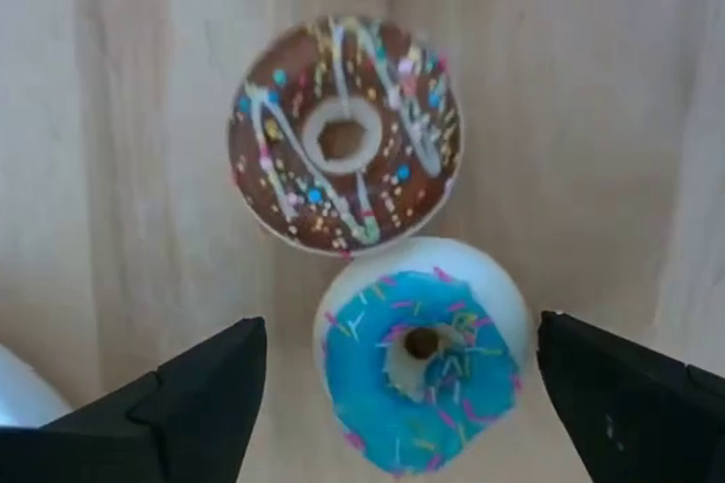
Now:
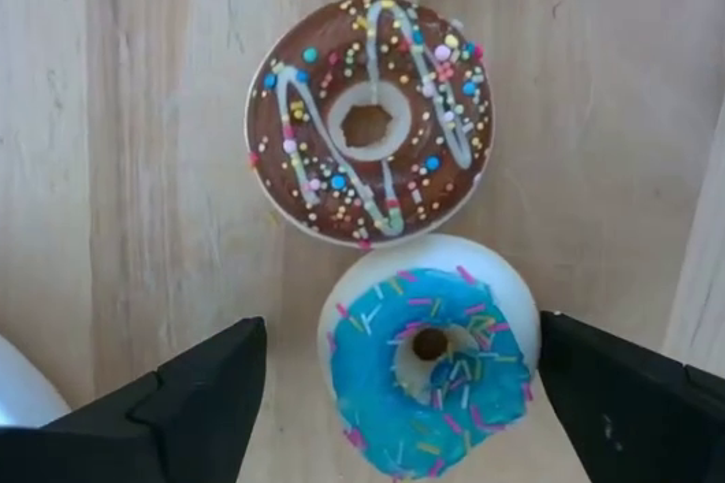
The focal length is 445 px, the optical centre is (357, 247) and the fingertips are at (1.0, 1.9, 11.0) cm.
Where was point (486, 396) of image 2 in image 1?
[477, 389]
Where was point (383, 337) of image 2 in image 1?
[371, 340]
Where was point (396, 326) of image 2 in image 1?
[383, 329]
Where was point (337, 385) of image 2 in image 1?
[332, 389]
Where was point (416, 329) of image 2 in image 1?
[403, 330]
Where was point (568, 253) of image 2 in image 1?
[548, 249]
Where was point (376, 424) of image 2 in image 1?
[373, 425]
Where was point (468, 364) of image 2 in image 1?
[458, 360]
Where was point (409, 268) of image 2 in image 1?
[391, 273]
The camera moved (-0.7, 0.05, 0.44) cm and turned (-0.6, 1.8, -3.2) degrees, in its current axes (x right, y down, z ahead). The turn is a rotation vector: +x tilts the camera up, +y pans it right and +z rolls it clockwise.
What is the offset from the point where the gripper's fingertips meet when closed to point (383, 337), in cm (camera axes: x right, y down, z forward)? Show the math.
Match in image 1: (371, 340)
Lens distortion: small
Without the rotation = (371, 340) rotated by (0.6, -1.8, 3.2) degrees = (352, 335)
Shift in x = 352 - 383 = -31 px
Pixels from centre = 352 - 357 = -5 px
Depth = (focal length * move right - pixels from centre * move ahead) / shift = (445 * (-0.7) - (-5) * 0.44) / (-31) = (-311.5 - (-2.2)) / (-31) = -309.3 / (-31) = 10.0 cm
Right of the camera = (x - centre x) * depth / focal length = (383 - 357) * 10.0 / 445 = 0.6 cm
Down from the camera = (y - centre y) * depth / focal length = (337 - 247) * 10.0 / 445 = 2.0 cm
From the fingertips = (right, down, depth) - fingertips = (0.6, 2.0, 10.0) - (1.0, 1.9, 11.0) = (-0.4, 0.1, -1.0) cm
Between the fingers? yes
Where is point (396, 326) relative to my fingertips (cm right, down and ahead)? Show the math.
Match in image 1: (383, 329)
Lens distortion: small
Without the rotation = (383, 329) rotated by (0.6, -1.8, 3.2) degrees = (364, 325)
Shift in x = 364 - 396 = -32 px
Pixels from centre = 364 - 357 = 7 px
Depth = (focal length * move right - pixels from centre * move ahead) / shift = (445 * (-0.7) - 7 * 0.44) / (-32) = (-311.5 - 3.08) / (-32) = -314.58 / (-32) = 9.8 cm
Right of the camera = (x - centre x) * depth / focal length = (396 - 357) * 9.8 / 445 = 0.9 cm
Down from the camera = (y - centre y) * depth / focal length = (326 - 247) * 9.8 / 445 = 1.7 cm
From the fingertips = (right, down, depth) - fingertips = (0.9, 1.7, 9.8) - (1.0, 1.9, 11.0) = (-0.1, -0.2, -1.2) cm
Between the fingers? yes
